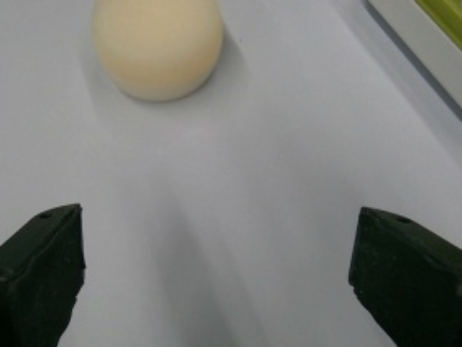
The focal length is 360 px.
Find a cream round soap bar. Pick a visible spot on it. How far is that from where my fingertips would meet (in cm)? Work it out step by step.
Where the fingertips would meet: pixel (210, 218), depth ≈ 11.2 cm
Cream round soap bar: pixel (157, 37), depth ≈ 16.1 cm
Ahead = object depth − fingertip depth = 16.1 − 11.2 = 4.9 cm
Right of the fingertips ≈ -2.0 cm
Down from the fingertips ≈ -7.9 cm
Distance = √(ahead² + right² + down²) = √(4.9² + (-2.0)² + (-7.9)²) = 9.5 cm
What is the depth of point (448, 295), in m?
0.063
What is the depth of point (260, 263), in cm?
16.1
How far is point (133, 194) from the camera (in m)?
0.177
